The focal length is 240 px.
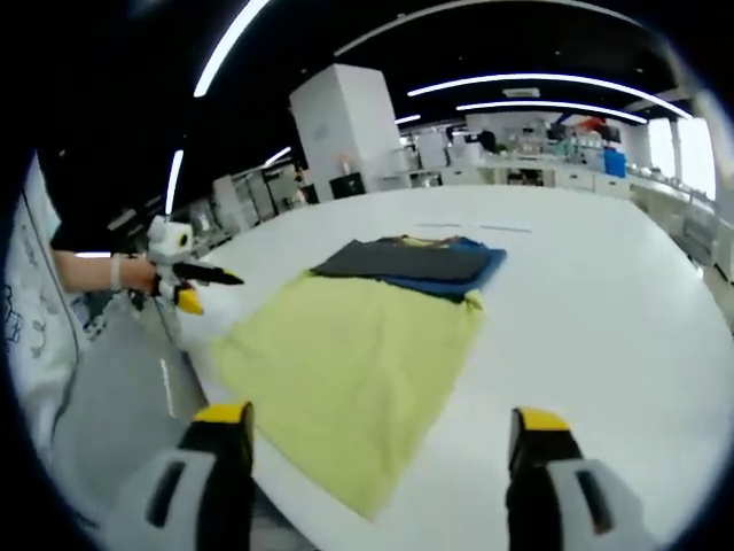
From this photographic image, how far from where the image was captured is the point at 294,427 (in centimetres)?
19.3

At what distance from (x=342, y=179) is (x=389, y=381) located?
2.86m

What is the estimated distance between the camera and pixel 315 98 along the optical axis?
2315mm

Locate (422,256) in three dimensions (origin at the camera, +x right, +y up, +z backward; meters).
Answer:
(0.073, 0.062, -0.386)

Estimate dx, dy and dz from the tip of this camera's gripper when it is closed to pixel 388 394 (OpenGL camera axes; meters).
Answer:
(-0.002, -0.033, -0.072)

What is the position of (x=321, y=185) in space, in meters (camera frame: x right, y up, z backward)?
(-0.802, 1.552, -3.113)

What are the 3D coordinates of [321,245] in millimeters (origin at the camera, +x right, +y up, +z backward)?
(-151, 132, -626)

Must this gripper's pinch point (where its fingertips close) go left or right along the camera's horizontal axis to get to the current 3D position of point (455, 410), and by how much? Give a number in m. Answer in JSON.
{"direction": "right", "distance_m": 0.051}

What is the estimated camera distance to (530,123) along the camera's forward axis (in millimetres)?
3880

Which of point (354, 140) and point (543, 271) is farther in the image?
point (354, 140)

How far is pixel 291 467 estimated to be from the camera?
6.22 inches

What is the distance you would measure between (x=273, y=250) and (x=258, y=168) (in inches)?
234.32

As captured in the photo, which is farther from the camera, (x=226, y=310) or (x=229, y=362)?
(x=226, y=310)

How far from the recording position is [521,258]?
32.1 centimetres

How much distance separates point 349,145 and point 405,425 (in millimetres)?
3057

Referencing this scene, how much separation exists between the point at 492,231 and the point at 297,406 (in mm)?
459

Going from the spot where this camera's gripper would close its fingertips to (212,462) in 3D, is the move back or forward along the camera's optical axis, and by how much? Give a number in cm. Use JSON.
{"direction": "back", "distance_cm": 7.8}

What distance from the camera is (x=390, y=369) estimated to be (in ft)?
0.73

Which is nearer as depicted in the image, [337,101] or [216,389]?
[216,389]

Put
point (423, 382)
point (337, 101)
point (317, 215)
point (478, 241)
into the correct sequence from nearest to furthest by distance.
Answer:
1. point (423, 382)
2. point (478, 241)
3. point (317, 215)
4. point (337, 101)

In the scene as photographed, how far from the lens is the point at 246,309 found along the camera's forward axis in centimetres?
43.4

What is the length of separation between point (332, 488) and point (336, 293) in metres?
0.28

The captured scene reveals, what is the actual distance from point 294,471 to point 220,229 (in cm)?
636.3

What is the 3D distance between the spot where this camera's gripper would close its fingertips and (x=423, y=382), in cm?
8.0

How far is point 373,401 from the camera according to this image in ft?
0.65

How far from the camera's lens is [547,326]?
0.656ft

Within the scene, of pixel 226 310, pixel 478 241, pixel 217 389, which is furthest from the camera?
pixel 226 310
